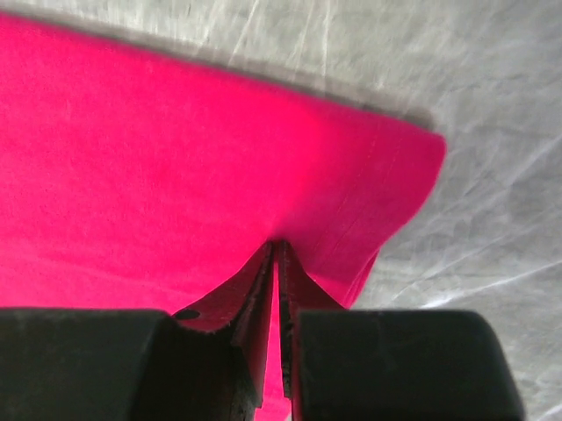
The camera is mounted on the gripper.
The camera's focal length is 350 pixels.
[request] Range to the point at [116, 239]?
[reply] 15.4 cm
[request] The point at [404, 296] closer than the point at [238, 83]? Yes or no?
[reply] No
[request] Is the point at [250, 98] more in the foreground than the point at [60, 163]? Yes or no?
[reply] Yes
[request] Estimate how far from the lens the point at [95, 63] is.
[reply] 10.4 cm
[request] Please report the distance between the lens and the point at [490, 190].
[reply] 12.2 cm
